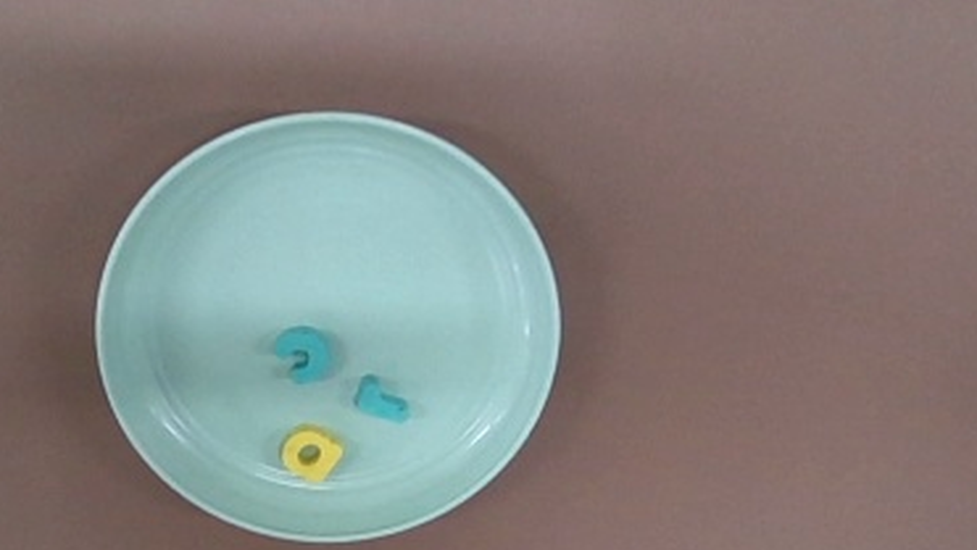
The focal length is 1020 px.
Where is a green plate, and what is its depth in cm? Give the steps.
Location: (330, 327)
Edges: (96, 328), (562, 328)
Apparent span = 562 - 96 = 466 px
True span ≈ 19.9 cm
Depth = focal length × true span / apparent span = 1020 × 19.9 / 466 = 43.6 cm
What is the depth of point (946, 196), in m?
0.451
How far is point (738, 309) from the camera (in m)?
0.469
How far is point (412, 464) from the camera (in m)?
0.485
